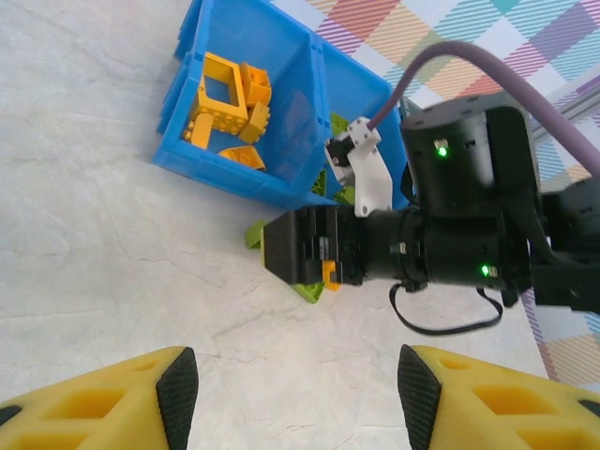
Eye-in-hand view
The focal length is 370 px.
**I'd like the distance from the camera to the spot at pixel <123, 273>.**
32.1cm.

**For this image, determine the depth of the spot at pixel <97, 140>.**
36.2cm.

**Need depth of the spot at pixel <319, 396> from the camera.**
38.3cm.

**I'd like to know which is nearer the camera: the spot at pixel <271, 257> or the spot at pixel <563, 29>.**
The spot at pixel <271, 257>.

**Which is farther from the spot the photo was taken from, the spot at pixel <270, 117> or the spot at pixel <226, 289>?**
The spot at pixel <270, 117>.

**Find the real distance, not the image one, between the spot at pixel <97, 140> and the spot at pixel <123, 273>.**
14.0cm.

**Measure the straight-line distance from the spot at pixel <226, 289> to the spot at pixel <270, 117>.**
25.0cm.

